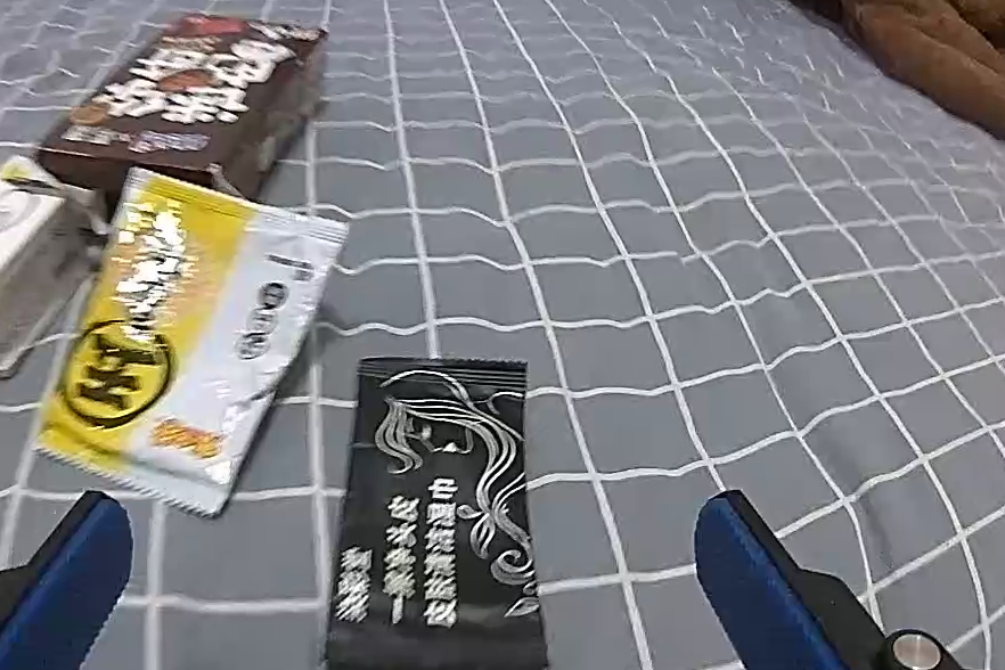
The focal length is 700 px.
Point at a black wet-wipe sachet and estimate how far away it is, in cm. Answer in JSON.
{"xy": [436, 597], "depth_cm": 18.6}
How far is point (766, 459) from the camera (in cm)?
23.7
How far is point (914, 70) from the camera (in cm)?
54.2
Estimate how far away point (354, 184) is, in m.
0.336
